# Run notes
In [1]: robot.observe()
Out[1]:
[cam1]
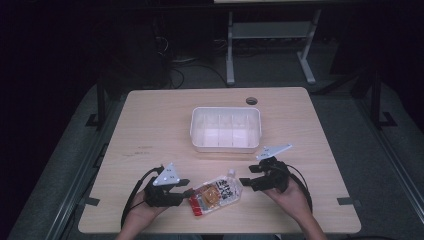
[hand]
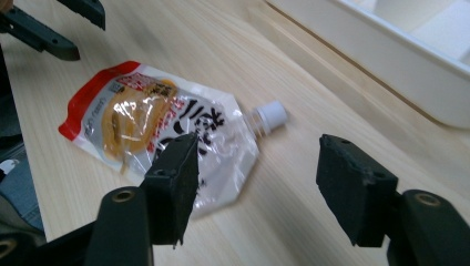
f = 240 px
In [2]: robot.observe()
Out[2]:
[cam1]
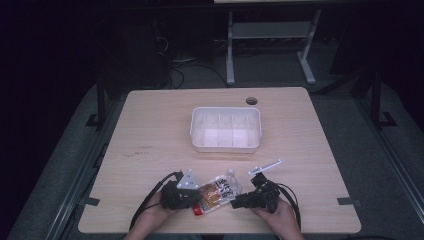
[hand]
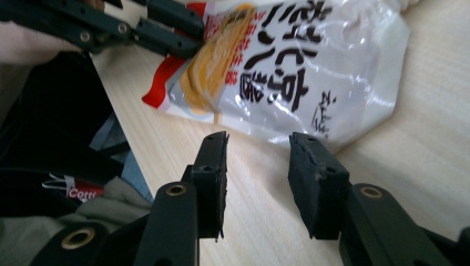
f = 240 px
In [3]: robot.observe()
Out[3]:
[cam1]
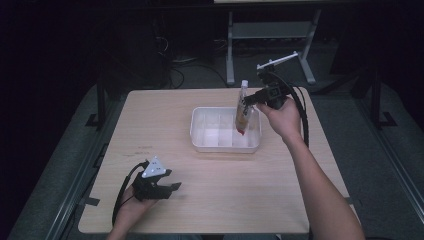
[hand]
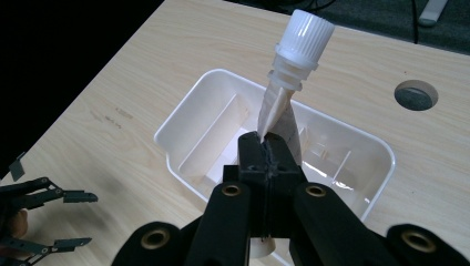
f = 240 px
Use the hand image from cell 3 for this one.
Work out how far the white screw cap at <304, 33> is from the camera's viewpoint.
8.5 cm
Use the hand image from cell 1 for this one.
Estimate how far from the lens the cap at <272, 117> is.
16.2 cm
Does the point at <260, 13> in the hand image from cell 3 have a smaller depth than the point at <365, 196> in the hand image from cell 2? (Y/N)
N
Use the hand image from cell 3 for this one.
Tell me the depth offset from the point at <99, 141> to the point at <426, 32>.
60.5 cm
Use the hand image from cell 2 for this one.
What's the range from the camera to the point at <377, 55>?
9.8 cm
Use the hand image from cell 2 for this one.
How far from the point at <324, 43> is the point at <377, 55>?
2.2 cm
